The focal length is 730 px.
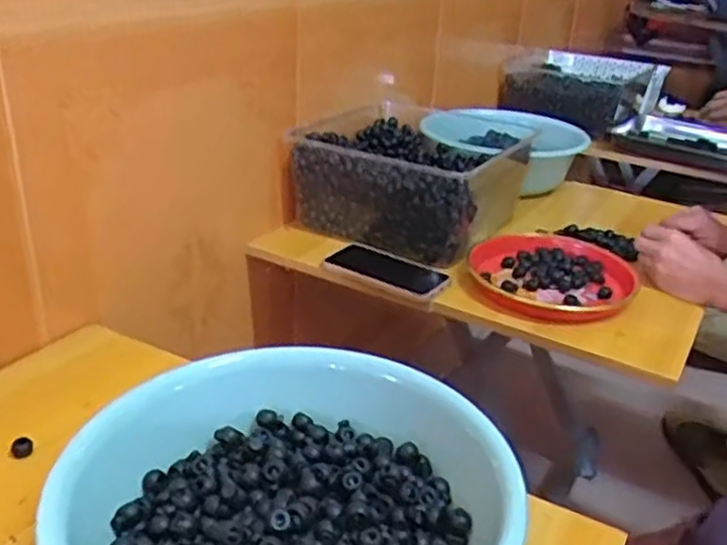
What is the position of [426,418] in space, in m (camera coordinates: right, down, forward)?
(0.051, 0.116, 0.579)

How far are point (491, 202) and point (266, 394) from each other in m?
0.64

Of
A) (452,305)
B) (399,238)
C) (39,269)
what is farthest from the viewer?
(399,238)

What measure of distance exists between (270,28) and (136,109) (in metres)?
0.22

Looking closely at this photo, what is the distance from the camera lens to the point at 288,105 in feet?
3.25

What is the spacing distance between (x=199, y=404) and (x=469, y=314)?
386mm

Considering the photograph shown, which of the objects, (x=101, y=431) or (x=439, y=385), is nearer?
(x=101, y=431)

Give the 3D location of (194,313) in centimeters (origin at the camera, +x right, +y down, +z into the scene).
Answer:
(-22.2, 5.4, 96.6)

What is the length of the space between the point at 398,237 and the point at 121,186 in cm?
35.3

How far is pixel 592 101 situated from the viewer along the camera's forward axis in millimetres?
1419

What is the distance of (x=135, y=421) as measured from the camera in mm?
547

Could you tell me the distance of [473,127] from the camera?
1.20 metres

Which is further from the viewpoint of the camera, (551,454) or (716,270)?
(551,454)

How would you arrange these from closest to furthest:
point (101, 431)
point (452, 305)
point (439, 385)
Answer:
point (101, 431) < point (439, 385) < point (452, 305)

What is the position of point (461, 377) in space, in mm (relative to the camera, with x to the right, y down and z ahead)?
(170, 182, 1250)

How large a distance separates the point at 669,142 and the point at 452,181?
0.73m

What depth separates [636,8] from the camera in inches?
64.31

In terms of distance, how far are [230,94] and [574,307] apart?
0.49 metres

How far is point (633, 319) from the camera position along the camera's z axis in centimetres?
86.6

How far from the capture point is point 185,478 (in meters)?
0.53

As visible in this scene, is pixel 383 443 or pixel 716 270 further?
pixel 716 270

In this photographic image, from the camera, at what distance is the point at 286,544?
466 mm

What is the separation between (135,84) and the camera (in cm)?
77.5
